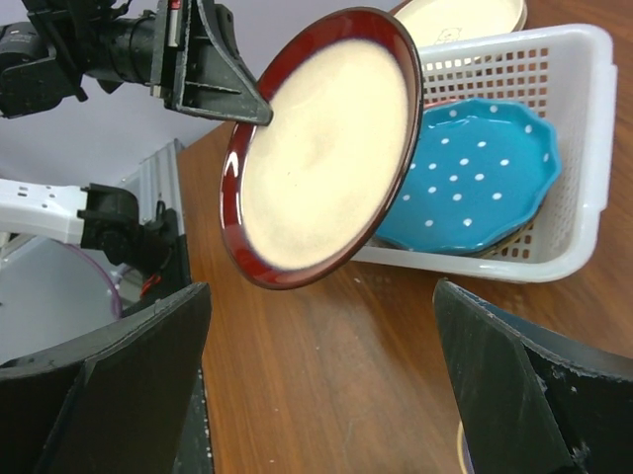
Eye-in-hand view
Of the point at (x=354, y=25) and the point at (x=261, y=428), the more distant from the viewpoint is the point at (x=261, y=428).
The point at (x=36, y=160) sits 72.9 cm from the camera.
From the viewpoint of this photo, the point at (x=0, y=189) is 44.8 cm away.
The point at (x=185, y=433) has a depth from the camera of 45.1 cm.
The point at (x=538, y=308) sits 35.2 cm from the camera.
